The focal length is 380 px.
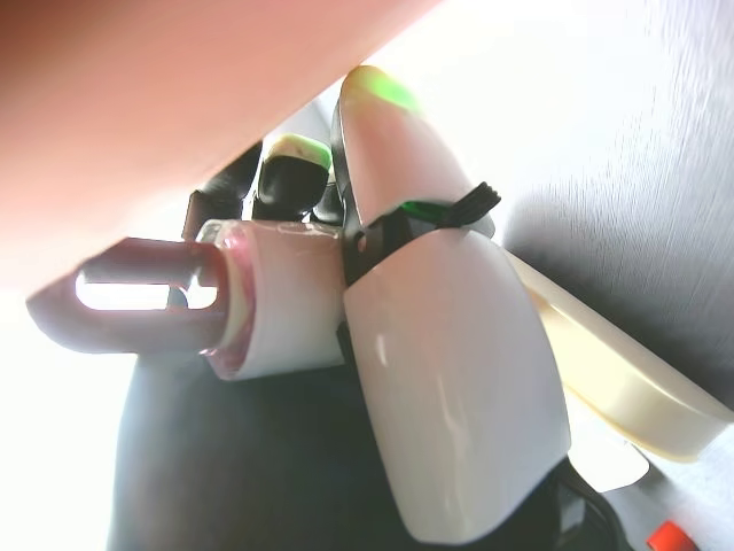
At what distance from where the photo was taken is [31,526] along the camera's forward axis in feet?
1.84

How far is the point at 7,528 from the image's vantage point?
551 millimetres

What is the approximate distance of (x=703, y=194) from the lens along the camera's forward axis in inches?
5.21
